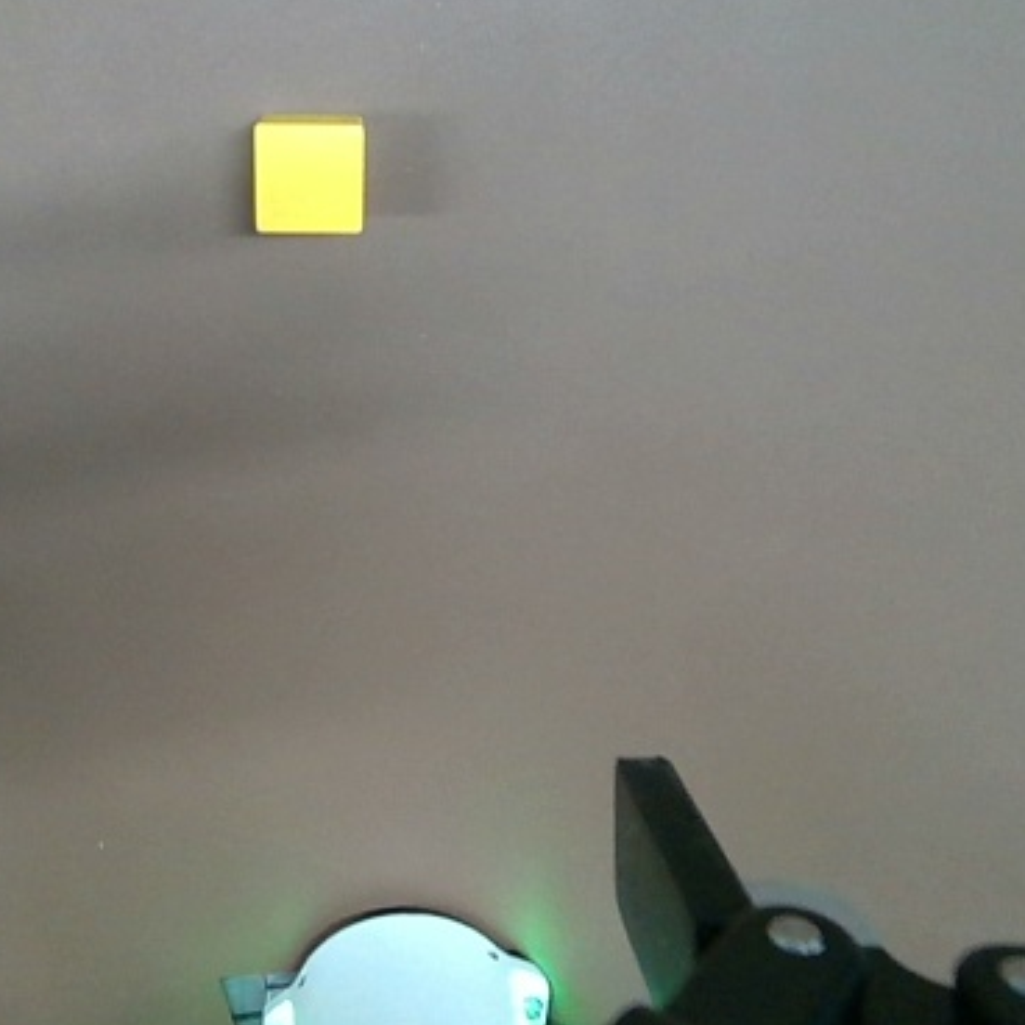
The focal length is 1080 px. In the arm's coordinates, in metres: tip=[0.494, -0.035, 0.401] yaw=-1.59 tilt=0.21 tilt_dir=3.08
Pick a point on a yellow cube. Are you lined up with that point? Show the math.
Yellow cube: pixel (310, 157)
Spot straight below the gripper: (344, 252)
Gap right in the picture: about -0.014 m
Gap up in the picture: about 0.052 m
Picture right, in the arm's axes = (cos(yaw), sin(yaw)) = (cos(-1.59), sin(-1.59)) = (-0.019, -1.000)
Picture up, in the arm's axes = (-sin(yaw), cos(yaw)) = (1.000, -0.019)
Move = gap right * picture right + gap up * picture up = -0.014 * (-0.019, -1.000) + 0.052 * (1.000, -0.019) = (0.052, 0.013) m
New position = tip + move = (0.494, -0.035) + (0.052, 0.013) = (0.546, -0.022) m
Length of the move = sqrt(0.052^2 + 0.013^2) = 0.054 m
Lined up (within 0.02 m)? 0.054 >= 0.02, so no
